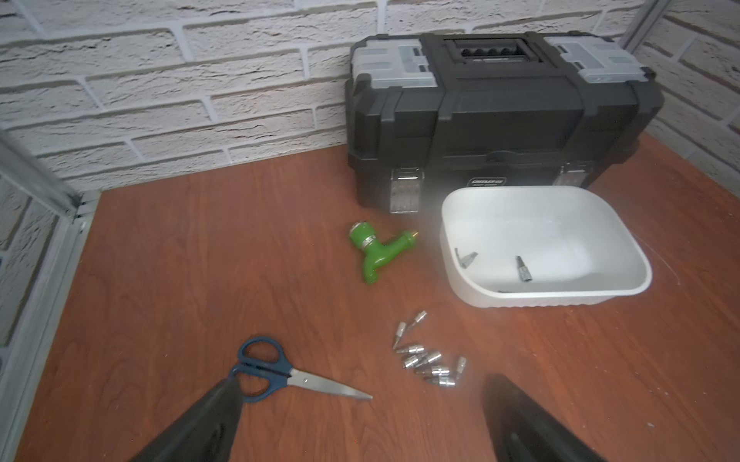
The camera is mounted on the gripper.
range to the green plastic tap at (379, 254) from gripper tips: 0.28 m
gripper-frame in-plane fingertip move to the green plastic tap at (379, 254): 0.02 m right; 0.10 m down
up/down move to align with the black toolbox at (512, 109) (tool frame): 0.07 m up
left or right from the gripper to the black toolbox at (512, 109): Right
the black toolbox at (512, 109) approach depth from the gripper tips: 0.29 m
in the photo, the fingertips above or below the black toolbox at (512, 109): Below
